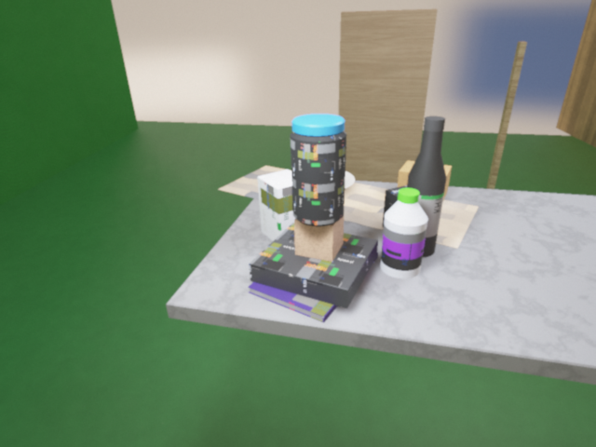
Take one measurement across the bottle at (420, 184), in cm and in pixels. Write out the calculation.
Physical size ≈ 5.9 cm
Endpoints: (407, 183), (444, 188)
Size in pixels = √((444 − 407)² + (188 − 183)²) = 37 px
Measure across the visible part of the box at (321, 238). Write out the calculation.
Physical size ≈ 7.5 cm
Endpoints: (295, 238), (343, 238)
Size in pixels = 343 − 295 = 48 px
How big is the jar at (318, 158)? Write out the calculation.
Physical size ≈ 15.2 cm
Endpoints: (318, 114), (318, 225)
Size in pixels = 225 − 114 = 111 px
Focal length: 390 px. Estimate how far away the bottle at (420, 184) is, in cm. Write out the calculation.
Depth = focal length × physical size / size in pixels = 390 × 5.9 / 37 = 62.2 cm
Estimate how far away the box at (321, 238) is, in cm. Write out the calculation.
Depth = focal length × physical size / size in pixels = 390 × 7.5 / 48 = 60.9 cm
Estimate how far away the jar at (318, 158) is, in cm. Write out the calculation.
Depth = focal length × physical size / size in pixels = 390 × 15.2 / 111 = 53.4 cm
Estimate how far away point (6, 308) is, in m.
2.037
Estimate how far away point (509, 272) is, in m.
0.630
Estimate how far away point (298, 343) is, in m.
1.771
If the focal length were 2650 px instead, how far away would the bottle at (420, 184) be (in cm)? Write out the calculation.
Depth = focal length × physical size / size in pixels = 2650 × 5.9 / 37 = 422.6 cm
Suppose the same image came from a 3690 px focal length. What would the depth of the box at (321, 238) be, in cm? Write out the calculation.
Depth = focal length × physical size / size in pixels = 3690 × 7.5 / 48 = 576.6 cm
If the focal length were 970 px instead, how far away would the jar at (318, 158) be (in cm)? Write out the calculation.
Depth = focal length × physical size / size in pixels = 970 × 15.2 / 111 = 132.8 cm
